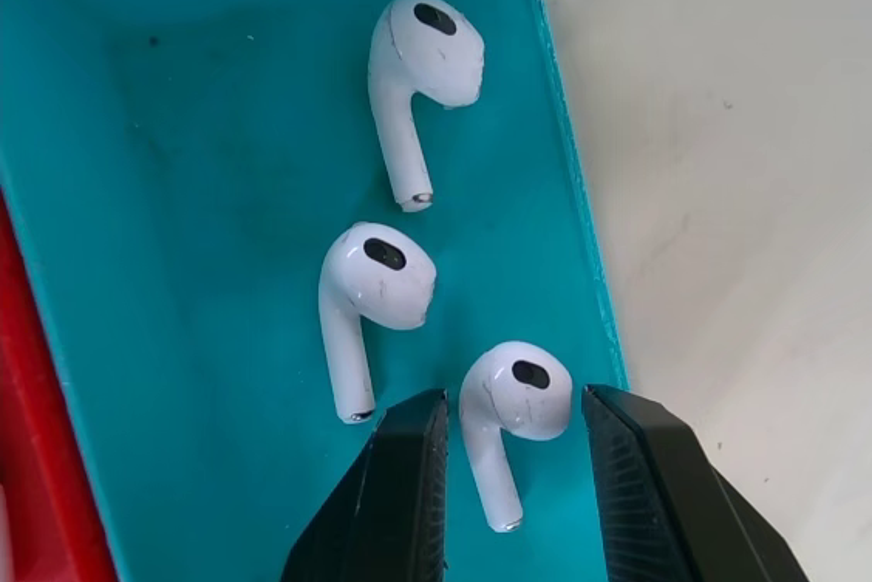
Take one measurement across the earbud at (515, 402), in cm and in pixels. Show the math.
Physical span ≈ 2.8 cm
Edges: (476, 484), (542, 349)
Span in the image = sqrt((542 - 476)^2 + (484 - 349)^2) = 150 px
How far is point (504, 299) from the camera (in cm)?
12.4
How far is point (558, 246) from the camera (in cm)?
12.6
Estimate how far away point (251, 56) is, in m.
0.118
